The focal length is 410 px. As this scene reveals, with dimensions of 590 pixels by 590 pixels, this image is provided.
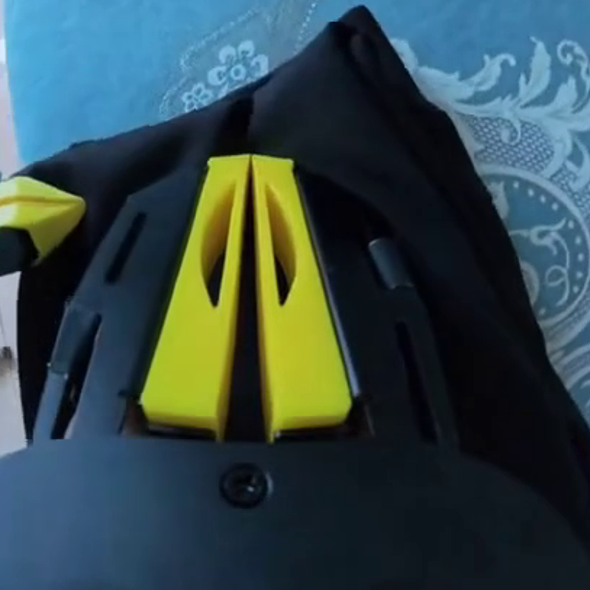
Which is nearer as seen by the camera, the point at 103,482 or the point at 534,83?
the point at 103,482

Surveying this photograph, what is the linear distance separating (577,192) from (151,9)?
36.6 centimetres

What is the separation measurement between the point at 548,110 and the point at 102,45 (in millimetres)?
372

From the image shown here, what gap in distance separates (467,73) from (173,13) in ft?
0.804

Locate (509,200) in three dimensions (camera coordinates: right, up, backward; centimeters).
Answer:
(13.4, 5.1, -23.3)

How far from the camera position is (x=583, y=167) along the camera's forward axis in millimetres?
219

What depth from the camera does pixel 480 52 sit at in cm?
22.6

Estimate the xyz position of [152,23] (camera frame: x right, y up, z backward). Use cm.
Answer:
(-12.2, 22.8, -28.3)

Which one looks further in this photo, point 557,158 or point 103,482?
point 557,158

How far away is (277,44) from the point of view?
259 mm

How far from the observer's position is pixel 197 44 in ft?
0.901

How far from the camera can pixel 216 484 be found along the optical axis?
55mm

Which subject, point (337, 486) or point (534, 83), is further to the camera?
point (534, 83)

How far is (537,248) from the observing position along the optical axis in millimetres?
231

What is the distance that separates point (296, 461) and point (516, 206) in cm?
23.4

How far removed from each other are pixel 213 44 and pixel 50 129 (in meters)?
0.177

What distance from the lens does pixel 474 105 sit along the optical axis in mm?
232

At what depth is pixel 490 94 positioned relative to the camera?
0.750ft

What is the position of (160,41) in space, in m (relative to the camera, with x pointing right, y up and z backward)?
(-0.113, 0.208, -0.282)

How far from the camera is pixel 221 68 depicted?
0.892 feet
